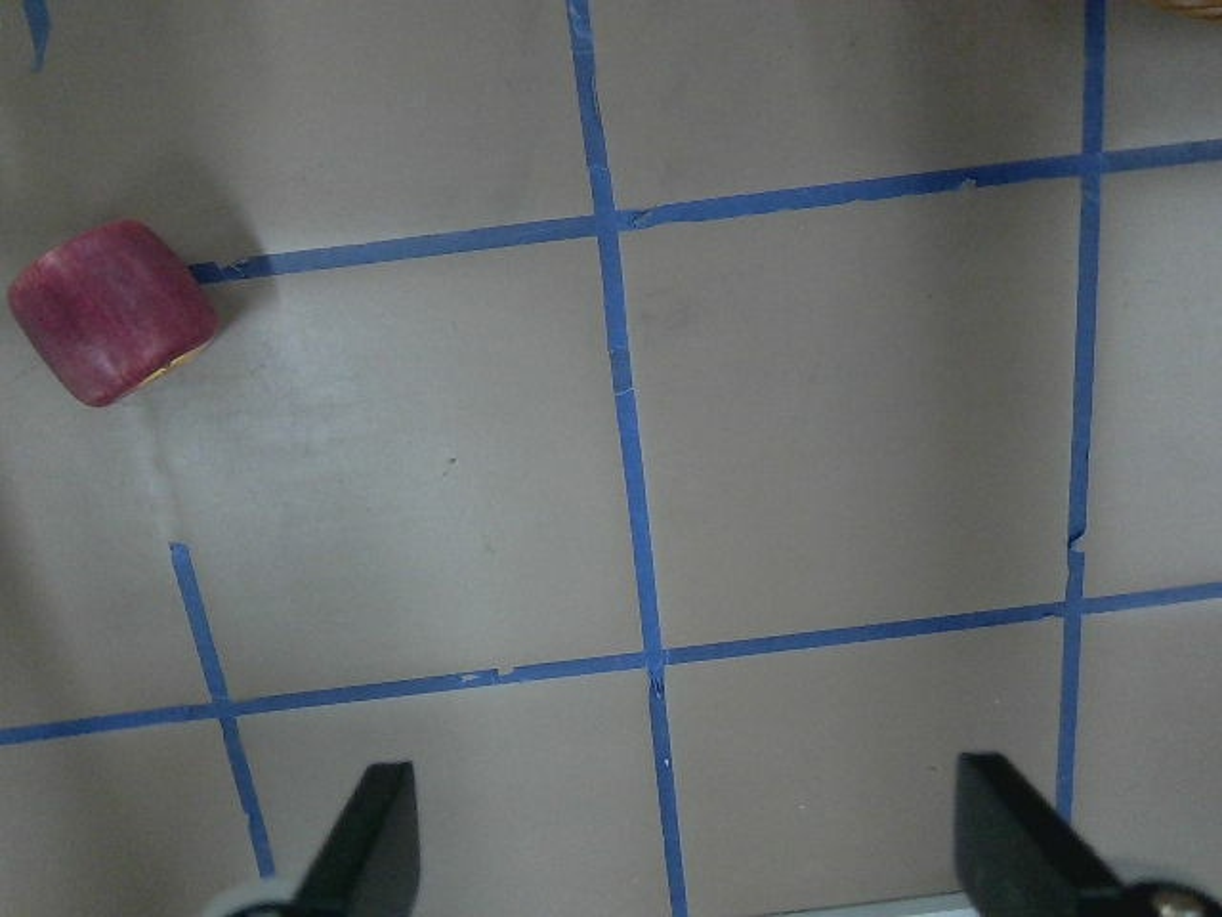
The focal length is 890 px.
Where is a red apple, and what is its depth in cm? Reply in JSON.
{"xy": [111, 310], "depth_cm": 38.2}
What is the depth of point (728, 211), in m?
0.428
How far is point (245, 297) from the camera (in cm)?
43.5
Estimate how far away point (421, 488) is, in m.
0.466
